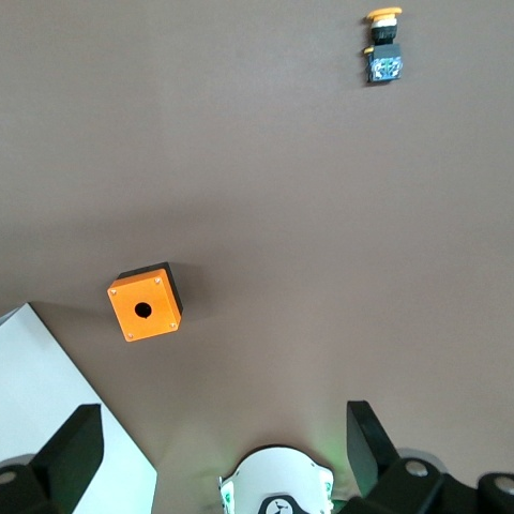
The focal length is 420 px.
<question>Whether the orange box @ (x=145, y=305) is to the gripper's right.</question>
<answer>No.</answer>
<question>Tell me whether the jaws would still fall short of the orange box @ (x=145, y=305) once pushed 10 inches along their axis.</question>
<answer>Yes.</answer>
